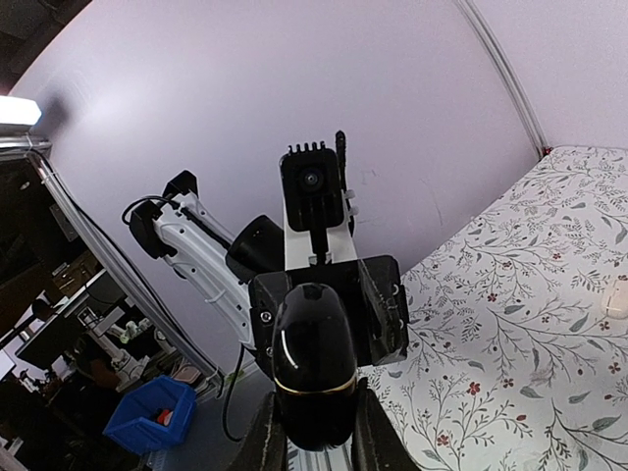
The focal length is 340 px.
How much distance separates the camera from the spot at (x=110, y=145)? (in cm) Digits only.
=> 61.2
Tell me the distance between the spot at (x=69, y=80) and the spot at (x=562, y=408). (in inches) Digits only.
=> 40.1
